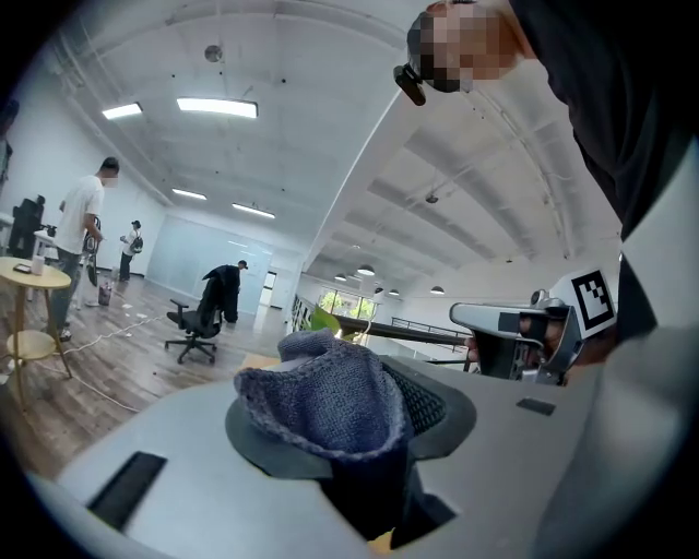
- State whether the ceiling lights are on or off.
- Switched on
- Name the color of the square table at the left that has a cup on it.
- The table is round, not square; its top is light yellowish wood.
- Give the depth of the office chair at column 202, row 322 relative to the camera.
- roughly 1.36 m
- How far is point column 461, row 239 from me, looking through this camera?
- roughly 4.01 m
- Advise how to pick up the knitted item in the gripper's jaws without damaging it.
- Pinch a thick fold of the fabric gently and lift slowly so the knit doesn't snag or stretch.
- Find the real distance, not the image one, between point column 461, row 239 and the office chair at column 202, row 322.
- roughly 5.54 m
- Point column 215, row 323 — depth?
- roughly 1.52 m
